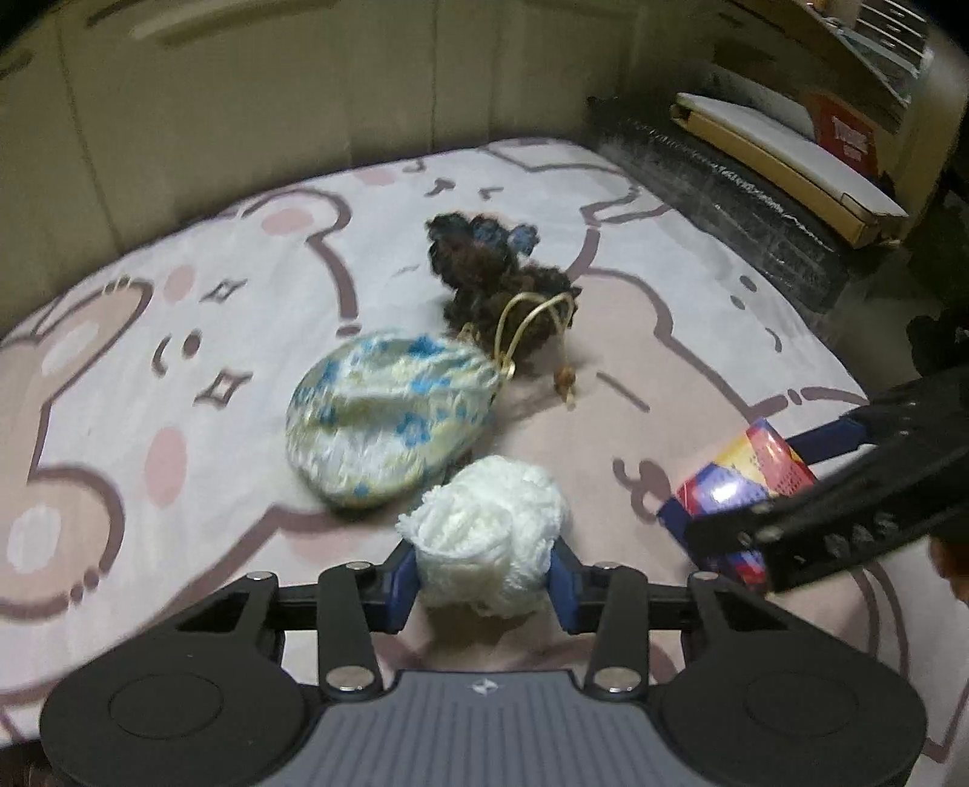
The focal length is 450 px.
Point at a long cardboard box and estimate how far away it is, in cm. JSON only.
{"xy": [787, 152], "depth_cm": 27.8}
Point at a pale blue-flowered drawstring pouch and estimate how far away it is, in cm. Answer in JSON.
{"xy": [387, 424], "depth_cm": 18.5}
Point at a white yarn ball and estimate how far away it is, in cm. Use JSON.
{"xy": [490, 544], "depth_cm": 13.1}
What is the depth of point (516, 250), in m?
0.24
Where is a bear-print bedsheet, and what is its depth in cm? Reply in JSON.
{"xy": [181, 338], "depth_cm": 24.7}
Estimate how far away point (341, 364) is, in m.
0.20
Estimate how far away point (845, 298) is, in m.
0.32
